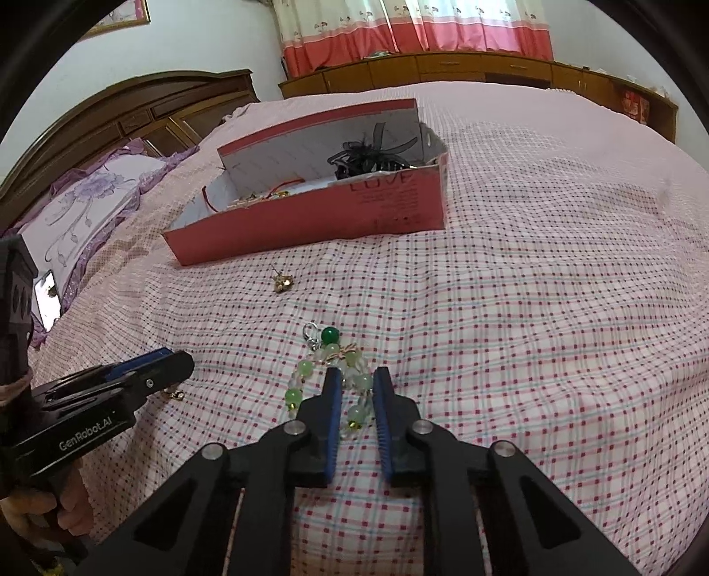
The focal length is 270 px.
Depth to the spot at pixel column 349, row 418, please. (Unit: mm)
Around 102 mm.
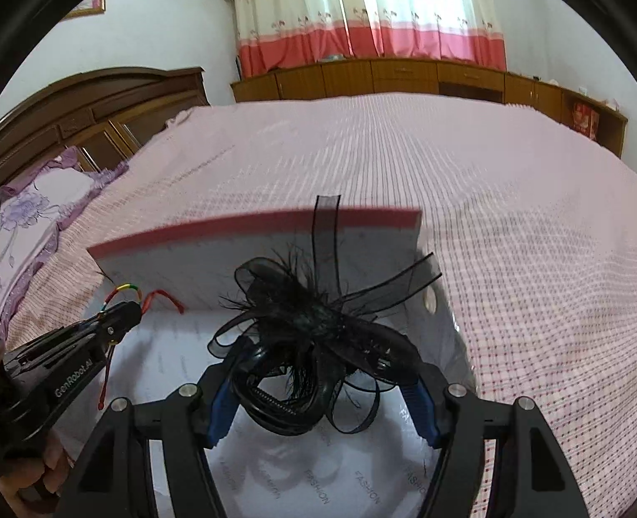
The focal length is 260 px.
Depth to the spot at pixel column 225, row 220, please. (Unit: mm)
Around 138 mm.
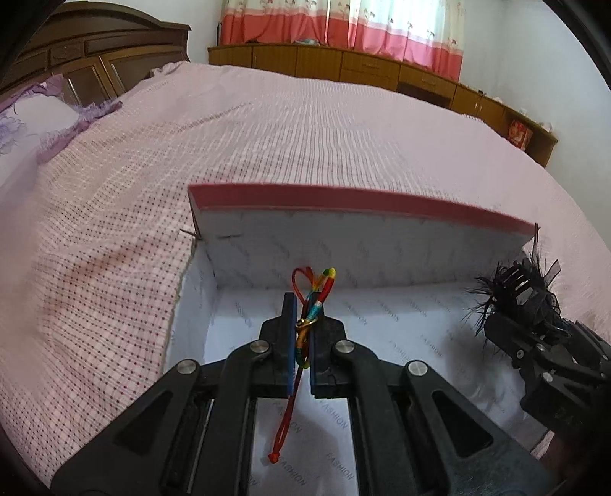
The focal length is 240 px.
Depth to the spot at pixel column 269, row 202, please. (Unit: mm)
Around 123 mm.
